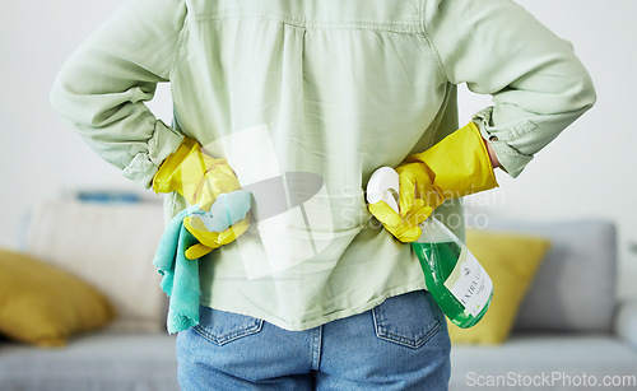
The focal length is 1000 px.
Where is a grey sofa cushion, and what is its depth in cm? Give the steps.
Pixel: (570, 277)
Edge pixels: (568, 222), (571, 330)
Size in the image = sqrt((571 - 568)^2 + (330 - 222)^2) = 108 px
Real size ≈ 34.7 cm
Depth = focal length * real size / size in the image = 1000 * 34.7 / 108 = 321.3 cm
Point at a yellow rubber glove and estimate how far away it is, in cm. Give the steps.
Pixel: (437, 181)
Edge pixels: (384, 226), (483, 142)
Size in the image = sqrt((483 - 384)^2 + (226 - 142)^2) = 130 px
Real size ≈ 20.0 cm
Depth = focal length * real size / size in the image = 1000 * 20.0 / 130 = 153.8 cm
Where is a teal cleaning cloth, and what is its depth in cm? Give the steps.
Pixel: (186, 268)
Edge pixels: (168, 331), (222, 194)
Size in the image = sqrt((222 - 168)^2 + (331 - 194)^2) = 147 px
Real size ≈ 21.6 cm
Depth = focal length * real size / size in the image = 1000 * 21.6 / 147 = 146.9 cm
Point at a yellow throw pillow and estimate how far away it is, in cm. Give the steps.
Pixel: (506, 282)
Edge pixels: (480, 343), (517, 234)
Size in the image = sqrt((517 - 480)^2 + (343 - 234)^2) = 115 px
Real size ≈ 35.5 cm
Depth = focal length * real size / size in the image = 1000 * 35.5 / 115 = 308.7 cm
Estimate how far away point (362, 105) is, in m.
1.44
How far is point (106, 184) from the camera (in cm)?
369.6
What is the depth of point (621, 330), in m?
3.16
